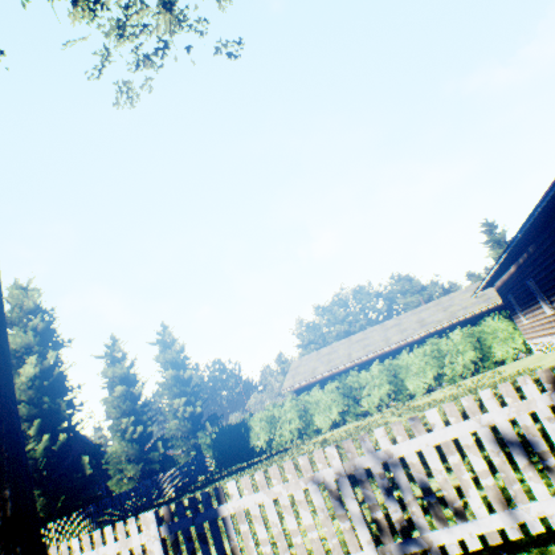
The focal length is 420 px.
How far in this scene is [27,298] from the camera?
23070 mm

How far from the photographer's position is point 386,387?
2902 cm

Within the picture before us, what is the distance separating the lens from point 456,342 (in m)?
28.4

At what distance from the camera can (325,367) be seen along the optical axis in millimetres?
33664

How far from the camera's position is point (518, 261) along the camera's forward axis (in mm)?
19498

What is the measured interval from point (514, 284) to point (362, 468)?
66.5 ft

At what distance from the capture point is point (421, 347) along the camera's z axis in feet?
96.2

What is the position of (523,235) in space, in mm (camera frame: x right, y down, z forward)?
(7476, -1393, 13648)

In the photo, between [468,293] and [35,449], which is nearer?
[35,449]

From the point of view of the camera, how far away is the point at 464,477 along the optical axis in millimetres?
4598

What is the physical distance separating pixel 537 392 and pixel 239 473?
21.5 metres

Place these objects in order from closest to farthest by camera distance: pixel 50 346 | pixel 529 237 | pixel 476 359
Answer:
pixel 529 237, pixel 50 346, pixel 476 359

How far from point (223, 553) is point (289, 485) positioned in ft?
3.77

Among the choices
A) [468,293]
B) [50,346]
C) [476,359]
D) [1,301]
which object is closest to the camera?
[1,301]

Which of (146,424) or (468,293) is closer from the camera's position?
(146,424)

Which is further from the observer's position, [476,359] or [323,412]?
[323,412]

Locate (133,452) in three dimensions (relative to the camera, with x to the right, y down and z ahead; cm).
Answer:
(-927, 1089, 2732)

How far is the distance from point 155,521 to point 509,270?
2083 cm

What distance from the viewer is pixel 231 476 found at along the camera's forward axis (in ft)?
77.6

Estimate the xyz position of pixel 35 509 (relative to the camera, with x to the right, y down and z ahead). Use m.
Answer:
(-2.54, 2.38, 4.47)

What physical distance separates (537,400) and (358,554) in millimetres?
2368

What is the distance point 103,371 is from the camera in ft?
97.0

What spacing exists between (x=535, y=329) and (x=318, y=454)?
70.8 ft
